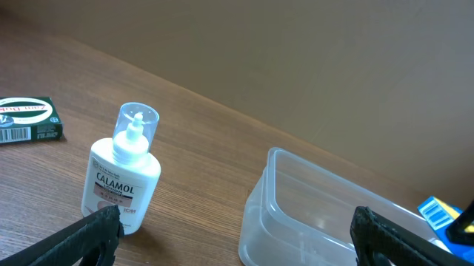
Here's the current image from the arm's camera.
**Tell me if the small white Calamol bottle is further right than the fingers.
A. No
B. Yes**
A. No

**Give the distance from the end effector fingertips to the small green box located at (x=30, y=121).
A. 30.4 cm
B. 65.0 cm**
A. 30.4 cm

**If the end effector travels 40 cm straight along where it's pointed, does it stop short of the container located at (x=304, y=200)?
A. No
B. Yes**
A. No

